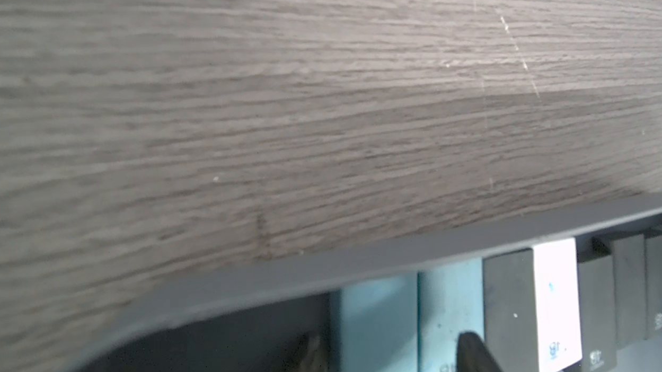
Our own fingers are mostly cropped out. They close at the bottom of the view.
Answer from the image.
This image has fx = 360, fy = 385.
How far off is the grey eraser located at (509, 287) from the hand's fingertips? Roughly is fine.
Answer: Roughly 44 millimeters
Looking at the image, how far left or right of the fingertips is the white eraser located at (555, 267)? Roughly is fine.
Answer: Right: 60 millimeters
Measured only along the gripper's pointing direction, how far away from the fingertips is the white eraser located at (555, 267)? Roughly is fine.
Answer: Roughly 32 millimeters
